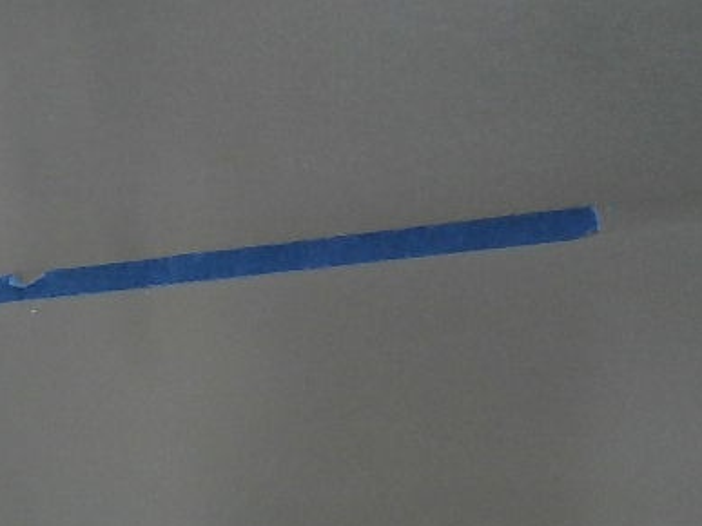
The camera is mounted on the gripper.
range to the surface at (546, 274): 0.265 m
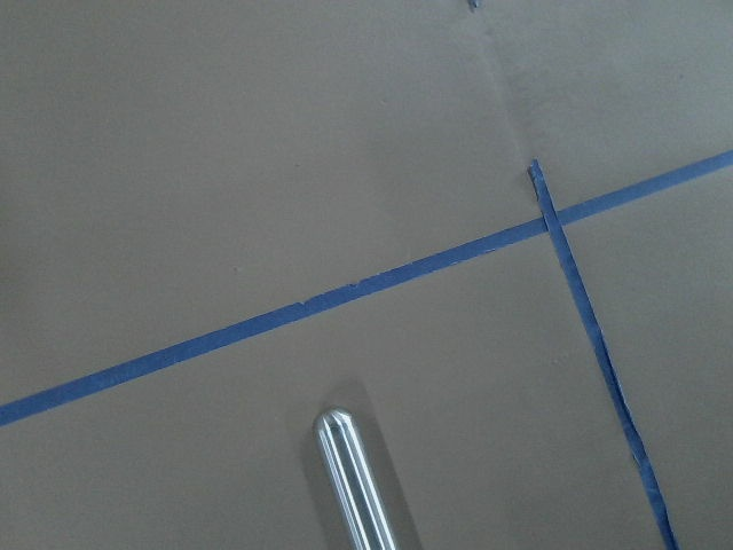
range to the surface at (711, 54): 0.378 m
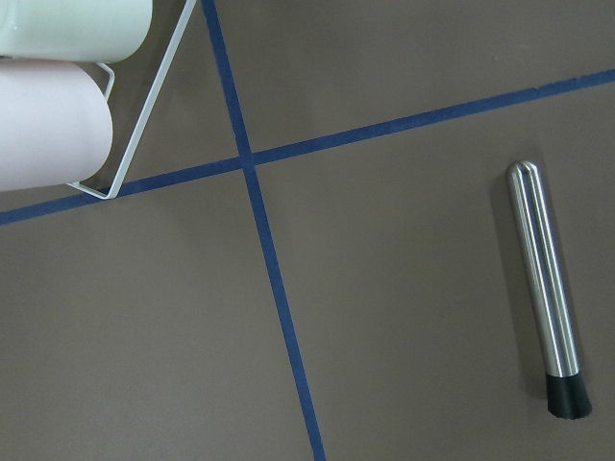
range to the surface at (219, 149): 0.354 m
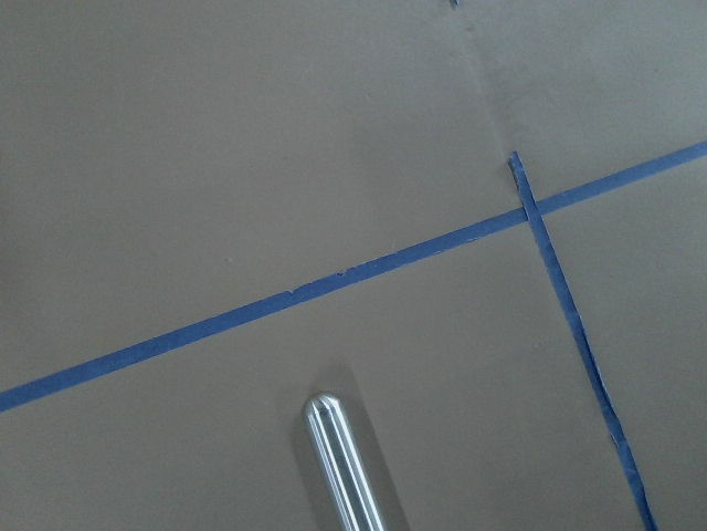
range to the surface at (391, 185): 0.324 m
